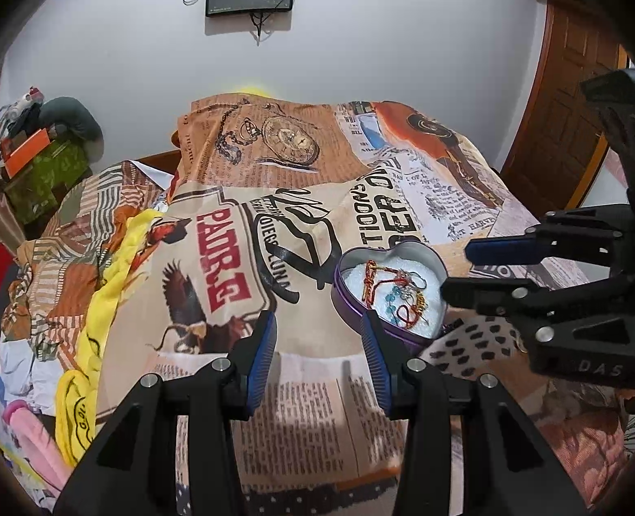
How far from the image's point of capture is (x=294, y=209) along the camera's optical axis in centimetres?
28.6

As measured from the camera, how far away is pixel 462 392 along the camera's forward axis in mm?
63

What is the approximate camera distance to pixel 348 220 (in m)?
0.271

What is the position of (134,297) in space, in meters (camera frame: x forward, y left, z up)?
(0.194, 0.179, -0.039)

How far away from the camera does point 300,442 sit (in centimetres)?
12.5

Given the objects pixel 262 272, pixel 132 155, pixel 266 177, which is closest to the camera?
pixel 262 272

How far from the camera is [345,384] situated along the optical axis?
0.531ft

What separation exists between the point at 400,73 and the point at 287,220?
4.646ft

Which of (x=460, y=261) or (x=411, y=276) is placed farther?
(x=460, y=261)

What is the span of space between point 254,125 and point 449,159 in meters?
0.453

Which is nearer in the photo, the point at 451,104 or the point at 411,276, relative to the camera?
the point at 411,276

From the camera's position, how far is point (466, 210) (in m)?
0.293

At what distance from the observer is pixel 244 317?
0.180 metres

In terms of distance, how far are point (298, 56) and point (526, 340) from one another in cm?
137.7

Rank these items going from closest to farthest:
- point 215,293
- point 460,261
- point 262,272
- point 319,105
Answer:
point 215,293, point 262,272, point 460,261, point 319,105

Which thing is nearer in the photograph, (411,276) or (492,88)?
(411,276)

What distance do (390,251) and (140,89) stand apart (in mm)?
1432

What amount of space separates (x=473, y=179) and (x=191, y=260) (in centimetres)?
56.7

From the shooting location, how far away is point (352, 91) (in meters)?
1.157

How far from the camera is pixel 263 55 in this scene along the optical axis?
90.9 centimetres

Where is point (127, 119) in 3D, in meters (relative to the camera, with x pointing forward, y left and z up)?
(0.905, 1.040, 0.744)

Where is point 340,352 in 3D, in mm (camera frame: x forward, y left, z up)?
(182, -17, -72)

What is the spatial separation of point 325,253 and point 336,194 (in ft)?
0.471
